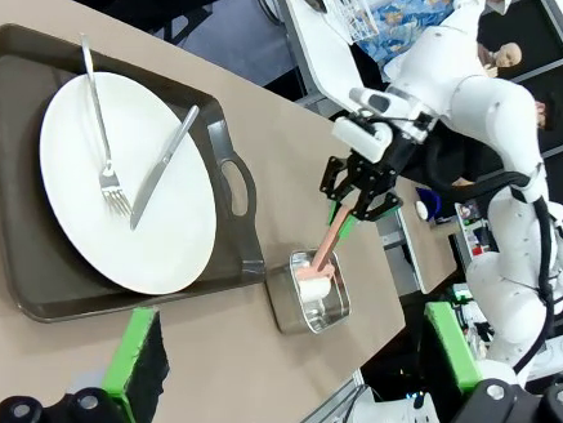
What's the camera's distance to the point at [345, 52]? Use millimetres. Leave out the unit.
1791
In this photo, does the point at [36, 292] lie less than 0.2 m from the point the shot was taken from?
no
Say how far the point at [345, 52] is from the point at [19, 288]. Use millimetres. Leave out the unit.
1674
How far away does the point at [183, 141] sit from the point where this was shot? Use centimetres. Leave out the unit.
58.8
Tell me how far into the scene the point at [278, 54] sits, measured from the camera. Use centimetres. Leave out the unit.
344.3
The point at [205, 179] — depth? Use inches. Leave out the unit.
23.7
